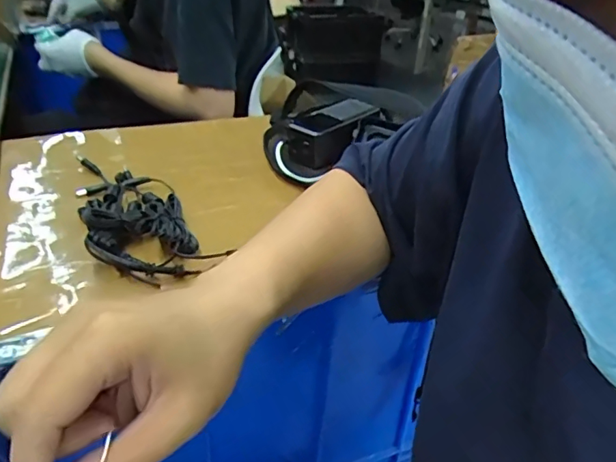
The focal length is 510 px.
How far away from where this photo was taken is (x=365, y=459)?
0.648m

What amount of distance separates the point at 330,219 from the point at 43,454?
0.239m

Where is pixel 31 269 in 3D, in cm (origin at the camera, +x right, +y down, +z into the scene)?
(-23.6, 3.3, 43.8)

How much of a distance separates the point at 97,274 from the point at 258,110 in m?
0.677

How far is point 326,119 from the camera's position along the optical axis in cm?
65.5

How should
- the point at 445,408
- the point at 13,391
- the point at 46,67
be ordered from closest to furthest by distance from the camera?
the point at 13,391
the point at 445,408
the point at 46,67

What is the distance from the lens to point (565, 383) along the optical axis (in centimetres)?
23.5

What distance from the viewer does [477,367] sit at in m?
0.291

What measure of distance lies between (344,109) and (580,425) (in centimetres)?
55.0

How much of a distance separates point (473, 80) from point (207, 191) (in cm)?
33.7

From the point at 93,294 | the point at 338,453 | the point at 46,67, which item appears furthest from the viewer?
the point at 46,67

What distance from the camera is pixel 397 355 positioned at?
24.71 inches

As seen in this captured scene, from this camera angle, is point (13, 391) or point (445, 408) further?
point (445, 408)

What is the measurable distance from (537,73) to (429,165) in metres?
0.238

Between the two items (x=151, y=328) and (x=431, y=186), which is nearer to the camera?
(x=151, y=328)

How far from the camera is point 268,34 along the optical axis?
39.94 inches

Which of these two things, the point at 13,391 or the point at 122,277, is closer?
the point at 13,391

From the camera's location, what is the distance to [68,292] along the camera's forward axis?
1.361 feet

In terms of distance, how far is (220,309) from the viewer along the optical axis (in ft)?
0.832

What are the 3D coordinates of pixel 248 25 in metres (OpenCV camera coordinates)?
(-0.107, -0.368, 0.919)

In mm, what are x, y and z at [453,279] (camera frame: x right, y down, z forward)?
(89, 30, 314)

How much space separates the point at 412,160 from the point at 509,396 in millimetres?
160

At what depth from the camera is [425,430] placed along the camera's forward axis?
13.27 inches
